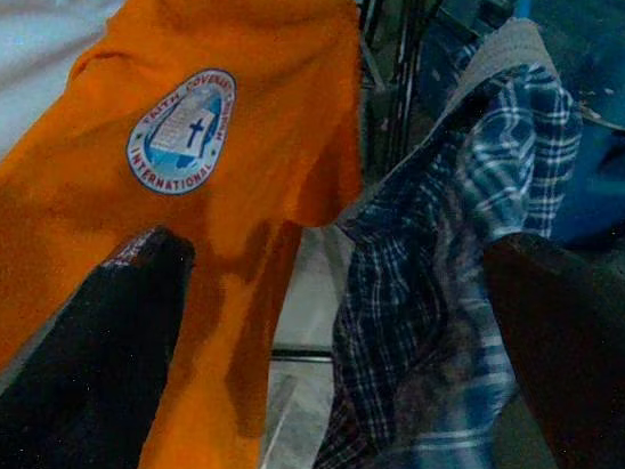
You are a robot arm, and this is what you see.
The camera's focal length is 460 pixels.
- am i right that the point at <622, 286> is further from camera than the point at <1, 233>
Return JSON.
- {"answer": false}
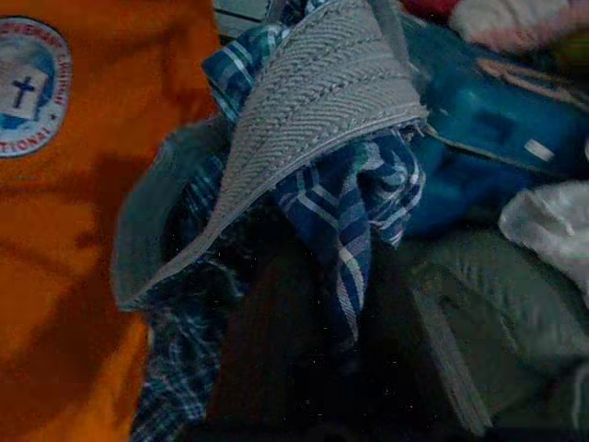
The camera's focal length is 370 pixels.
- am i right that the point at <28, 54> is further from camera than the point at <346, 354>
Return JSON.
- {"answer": true}
